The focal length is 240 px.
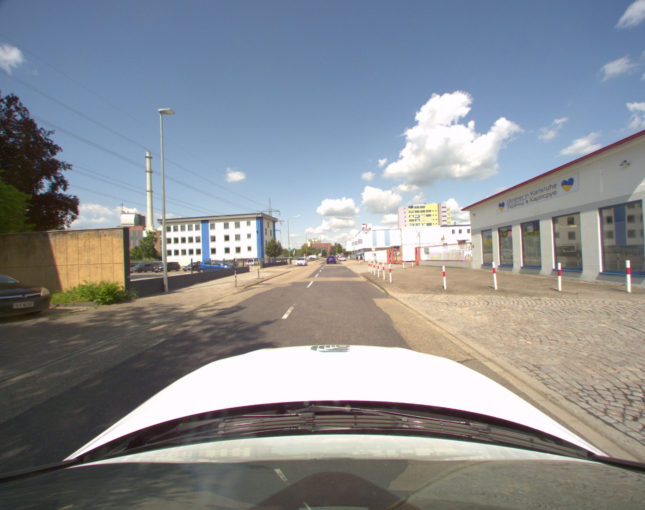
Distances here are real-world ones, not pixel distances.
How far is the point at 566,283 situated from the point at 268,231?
197 ft

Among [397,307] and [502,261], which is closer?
[397,307]

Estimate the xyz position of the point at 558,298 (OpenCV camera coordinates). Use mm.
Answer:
(6664, 1290, 6944)

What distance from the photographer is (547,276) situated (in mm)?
10960

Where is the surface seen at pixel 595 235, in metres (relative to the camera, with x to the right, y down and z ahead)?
(9.74, -0.64, 8.76)

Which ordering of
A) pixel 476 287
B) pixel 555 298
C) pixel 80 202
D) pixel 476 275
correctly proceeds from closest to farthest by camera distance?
pixel 555 298 → pixel 476 287 → pixel 476 275 → pixel 80 202

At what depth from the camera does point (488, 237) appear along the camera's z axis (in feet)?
52.5

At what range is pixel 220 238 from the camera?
195ft

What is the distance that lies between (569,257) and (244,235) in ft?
189

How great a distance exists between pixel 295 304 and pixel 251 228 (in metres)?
53.9

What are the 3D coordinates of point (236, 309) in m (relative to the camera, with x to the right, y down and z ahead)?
(-2.98, 1.80, 7.92)

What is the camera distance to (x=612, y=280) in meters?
8.27

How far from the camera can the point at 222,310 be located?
7822mm

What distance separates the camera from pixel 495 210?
48.8ft

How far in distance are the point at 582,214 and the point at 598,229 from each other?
795mm

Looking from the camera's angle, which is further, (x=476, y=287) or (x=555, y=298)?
(x=476, y=287)

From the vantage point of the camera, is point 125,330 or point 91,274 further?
point 91,274

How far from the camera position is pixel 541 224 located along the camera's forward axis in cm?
1124

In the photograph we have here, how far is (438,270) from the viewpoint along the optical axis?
751 inches

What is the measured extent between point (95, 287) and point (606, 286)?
1845 centimetres

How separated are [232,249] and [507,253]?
2215 inches

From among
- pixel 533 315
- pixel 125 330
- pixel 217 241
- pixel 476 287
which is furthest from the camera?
pixel 217 241

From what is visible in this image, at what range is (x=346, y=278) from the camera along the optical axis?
58.4 ft
